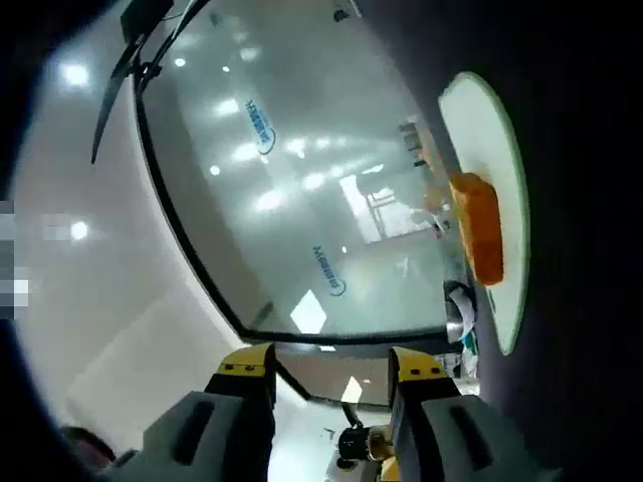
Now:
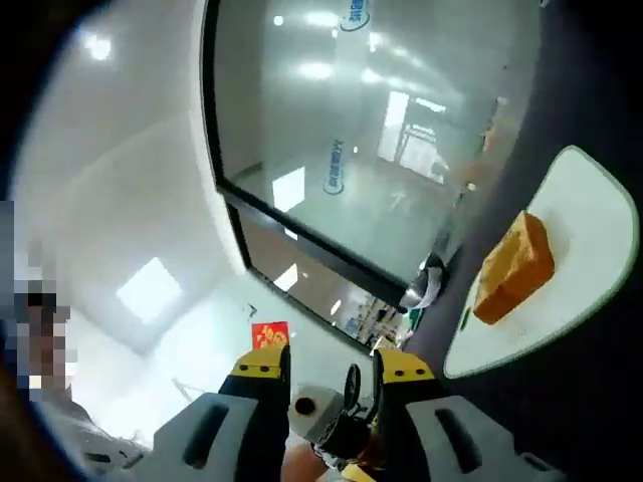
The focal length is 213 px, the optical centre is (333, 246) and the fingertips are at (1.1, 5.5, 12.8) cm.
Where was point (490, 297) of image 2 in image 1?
[476, 261]
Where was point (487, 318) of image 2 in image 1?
[493, 278]
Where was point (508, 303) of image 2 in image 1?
[495, 250]
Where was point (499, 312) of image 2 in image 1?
[497, 264]
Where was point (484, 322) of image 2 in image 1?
[496, 283]
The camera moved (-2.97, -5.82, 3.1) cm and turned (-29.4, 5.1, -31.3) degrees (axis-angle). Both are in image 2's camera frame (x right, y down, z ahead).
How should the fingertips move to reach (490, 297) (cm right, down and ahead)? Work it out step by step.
Same point in image 1: (476, 261)
Lens distortion: noticeable, but triangulation still works here
Without the rotation = (476, 261) rotated by (29.4, -5.1, 31.3) degrees = (453, 222)
Shift in y = 222 - 297 = -75 px
Pixels from centre = 222 - 246 = -24 px
Depth = (focal length · move down - pixels from centre · move ahead) / shift = (213 · (-5.82) - (-24) · 3.1) / (-75) = (-1239.66 - (-74.4)) / (-75) = -1165.26 / (-75) = 15.5 cm
Right of the camera ≈ 14.7 cm
Down from the camera ≈ 4.8 cm
From the fingertips = (right, down, depth) - fingertips = (14.7, 4.8, 15.5) - (1.1, 5.5, 12.8) = (13.6, -0.7, 2.7) cm
Between the fingers? no
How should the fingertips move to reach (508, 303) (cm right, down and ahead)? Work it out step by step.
Same point in image 1: (495, 250)
Lens distortion: noticeable, but triangulation still works here
Without the rotation = (495, 250) rotated by (29.4, -5.1, 31.3) degrees = (475, 223)
Shift in y = 223 - 303 = -80 px
Pixels from centre = 223 - 246 = -23 px
Depth = (focal length · move down - pixels from centre · move ahead) / shift = (213 · (-5.82) - (-23) · 3.1) / (-80) = (-1239.66 - (-71.3)) / (-80) = -1168.36 / (-80) = 14.6 cm
Right of the camera ≈ 16.7 cm
Down from the camera ≈ 5.4 cm
From the fingertips = (right, down, depth) - fingertips = (16.7, 5.4, 14.6) - (1.1, 5.5, 12.8) = (15.6, -0.1, 1.8) cm
Between the fingers? no
